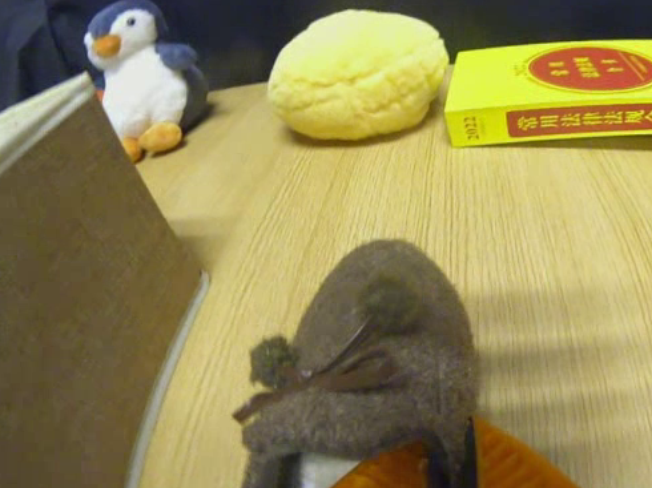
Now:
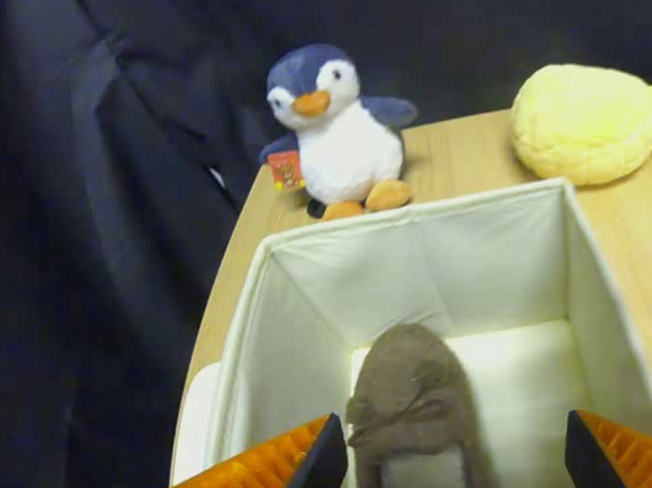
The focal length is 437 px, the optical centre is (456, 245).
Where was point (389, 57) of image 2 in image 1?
[245, 17]
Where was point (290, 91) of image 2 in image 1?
[93, 34]
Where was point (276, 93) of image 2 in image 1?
[87, 36]
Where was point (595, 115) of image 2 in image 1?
[333, 51]
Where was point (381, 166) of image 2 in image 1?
[157, 108]
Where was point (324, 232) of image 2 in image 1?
out of view
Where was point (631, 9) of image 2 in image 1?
out of view
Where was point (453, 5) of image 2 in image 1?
out of view
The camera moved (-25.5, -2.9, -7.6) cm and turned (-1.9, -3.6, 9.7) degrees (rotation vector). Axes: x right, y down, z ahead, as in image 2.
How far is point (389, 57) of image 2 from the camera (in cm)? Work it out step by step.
Match in image 1: (245, 17)
Lens distortion: too large to triangulate
Depth ~ 63.8 cm
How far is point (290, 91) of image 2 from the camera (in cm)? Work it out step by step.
Match in image 1: (93, 34)
Lens distortion: too large to triangulate
Depth ~ 38.8 cm
